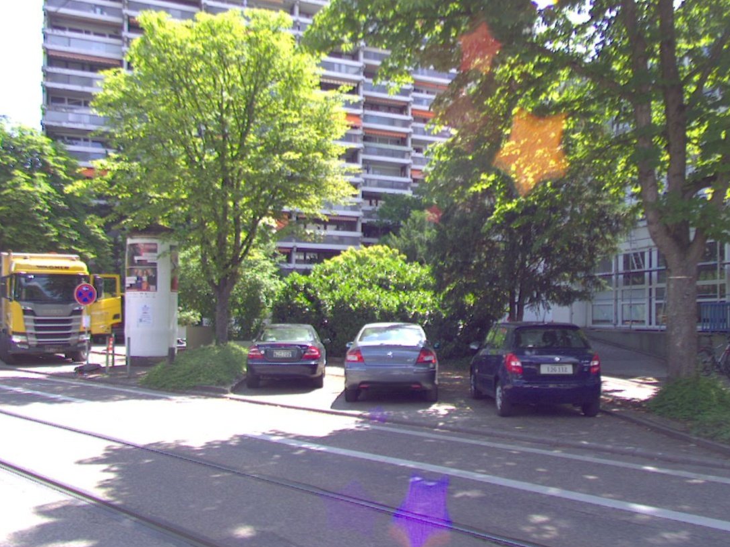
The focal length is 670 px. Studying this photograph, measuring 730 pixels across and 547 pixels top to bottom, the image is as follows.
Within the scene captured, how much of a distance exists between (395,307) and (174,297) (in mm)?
6932

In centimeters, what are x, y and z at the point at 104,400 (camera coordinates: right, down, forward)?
(-529, 252, 1390)

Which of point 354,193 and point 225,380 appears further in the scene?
point 354,193

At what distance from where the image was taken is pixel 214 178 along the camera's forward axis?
17.9 m

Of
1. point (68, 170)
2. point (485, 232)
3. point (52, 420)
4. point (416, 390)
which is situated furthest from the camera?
point (68, 170)

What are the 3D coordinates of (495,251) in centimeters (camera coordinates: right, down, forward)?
(330, -52, 1673)

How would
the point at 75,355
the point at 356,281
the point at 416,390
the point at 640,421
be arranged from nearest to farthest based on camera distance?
the point at 640,421, the point at 416,390, the point at 75,355, the point at 356,281

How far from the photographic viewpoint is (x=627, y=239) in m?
16.3

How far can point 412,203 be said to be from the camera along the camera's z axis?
172 feet

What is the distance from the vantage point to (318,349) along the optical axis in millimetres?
14925

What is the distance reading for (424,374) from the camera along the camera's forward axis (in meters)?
11.8

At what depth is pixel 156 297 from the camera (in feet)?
68.6

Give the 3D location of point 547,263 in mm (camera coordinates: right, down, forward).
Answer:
(4418, -250, 15993)

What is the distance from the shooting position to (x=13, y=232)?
30182 mm

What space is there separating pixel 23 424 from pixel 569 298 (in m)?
12.3

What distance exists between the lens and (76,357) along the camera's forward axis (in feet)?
78.6

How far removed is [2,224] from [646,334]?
26.7m

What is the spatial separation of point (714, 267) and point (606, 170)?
892 centimetres

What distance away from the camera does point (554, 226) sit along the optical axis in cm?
1467

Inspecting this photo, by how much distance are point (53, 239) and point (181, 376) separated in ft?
60.5

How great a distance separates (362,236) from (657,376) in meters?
44.9

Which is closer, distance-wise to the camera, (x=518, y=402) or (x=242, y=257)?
(x=518, y=402)

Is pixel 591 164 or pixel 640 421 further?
pixel 591 164
